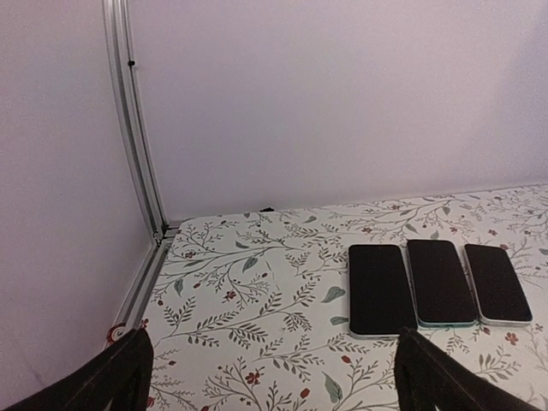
[request] Please identify which of pixel (x=348, y=145) and pixel (x=247, y=255) is nearest the camera.
[reply] pixel (x=247, y=255)
[request] Say which is more distant from the camera: pixel (x=221, y=213) or pixel (x=95, y=288).
[reply] pixel (x=221, y=213)
[request] At what distance from the camera does pixel (x=372, y=194) appear, in inches? Digits only.
[reply] 20.2
[request] Depth of pixel (x=96, y=67) from the viewer, in inches? Digits only.
[reply] 13.0
